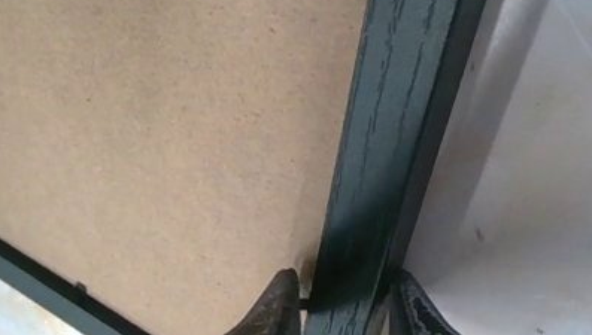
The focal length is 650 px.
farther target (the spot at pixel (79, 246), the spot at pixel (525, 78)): The spot at pixel (79, 246).
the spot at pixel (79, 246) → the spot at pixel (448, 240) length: 13.6 centimetres.
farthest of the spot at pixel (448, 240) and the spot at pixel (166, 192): The spot at pixel (166, 192).
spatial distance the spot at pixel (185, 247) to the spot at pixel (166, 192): 1.8 centimetres.
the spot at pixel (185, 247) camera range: 18.6 centimetres.
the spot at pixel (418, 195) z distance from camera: 13.1 centimetres.
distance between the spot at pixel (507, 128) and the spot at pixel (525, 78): 1.1 centimetres.
